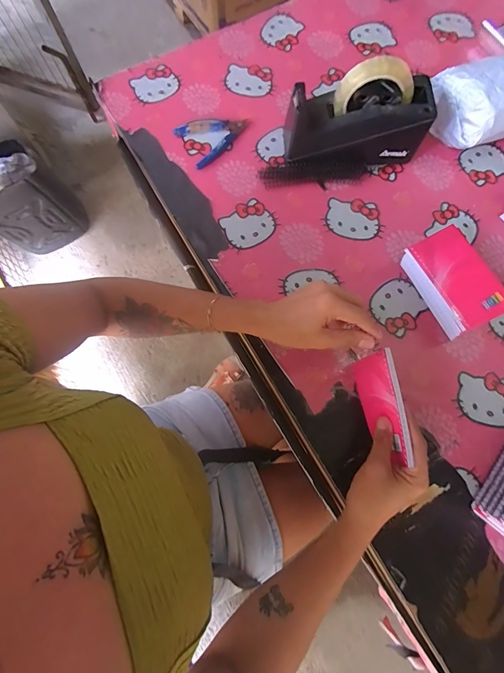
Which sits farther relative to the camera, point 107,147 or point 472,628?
point 107,147

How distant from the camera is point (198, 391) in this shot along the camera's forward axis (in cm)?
66.5

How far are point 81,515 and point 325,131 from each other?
53.7cm

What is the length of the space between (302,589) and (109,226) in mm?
1508

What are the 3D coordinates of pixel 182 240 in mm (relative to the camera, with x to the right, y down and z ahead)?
(-107, -147, 516)

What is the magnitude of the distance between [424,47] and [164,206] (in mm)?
570

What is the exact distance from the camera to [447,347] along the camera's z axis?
476 millimetres

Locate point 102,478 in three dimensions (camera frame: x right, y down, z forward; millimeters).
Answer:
(-107, 101, 240)

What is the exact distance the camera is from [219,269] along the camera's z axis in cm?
49.6

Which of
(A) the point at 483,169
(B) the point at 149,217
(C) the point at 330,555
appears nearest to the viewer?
(C) the point at 330,555

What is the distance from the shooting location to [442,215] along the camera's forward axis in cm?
53.1

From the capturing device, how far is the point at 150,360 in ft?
4.502

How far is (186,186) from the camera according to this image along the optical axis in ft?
1.760

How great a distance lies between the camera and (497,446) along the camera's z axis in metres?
0.441

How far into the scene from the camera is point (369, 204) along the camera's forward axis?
53.2 cm

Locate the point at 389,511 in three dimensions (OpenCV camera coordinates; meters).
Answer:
(0.147, 0.187, 0.360)

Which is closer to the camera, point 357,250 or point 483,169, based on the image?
point 357,250

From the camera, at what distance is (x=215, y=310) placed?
402 mm

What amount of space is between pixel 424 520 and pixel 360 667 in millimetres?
1124

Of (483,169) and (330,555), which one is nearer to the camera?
(330,555)

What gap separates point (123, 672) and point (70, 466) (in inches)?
4.77

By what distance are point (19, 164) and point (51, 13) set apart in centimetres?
65.8

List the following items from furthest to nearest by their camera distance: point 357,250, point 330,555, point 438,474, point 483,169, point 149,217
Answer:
point 149,217 → point 483,169 → point 357,250 → point 438,474 → point 330,555
